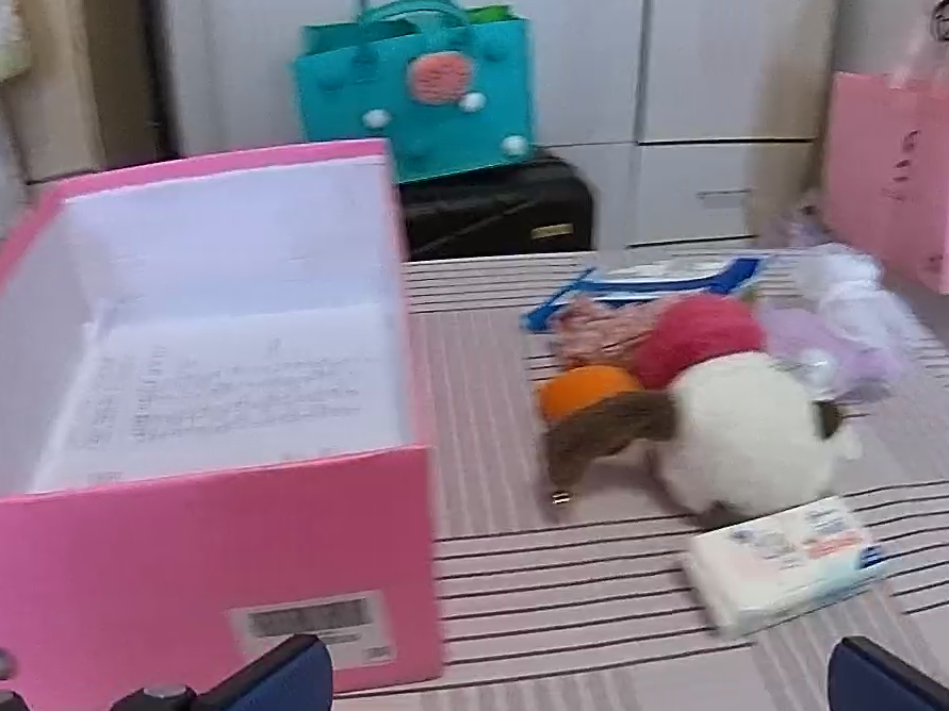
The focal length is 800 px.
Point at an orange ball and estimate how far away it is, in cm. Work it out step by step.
Pixel: (572, 380)
Endpoints: (539, 405), (626, 371)
Apparent size = sqrt((626 - 539)^2 + (405 - 371)^2) = 93 px
True size: about 4.5 cm
Distance = focal length * true size / apparent size = 800 * 4.5 / 93 = 38.7 cm
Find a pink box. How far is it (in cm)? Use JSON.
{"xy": [141, 515], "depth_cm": 19.5}
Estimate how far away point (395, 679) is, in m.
0.27
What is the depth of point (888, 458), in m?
0.40
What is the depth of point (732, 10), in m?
1.10
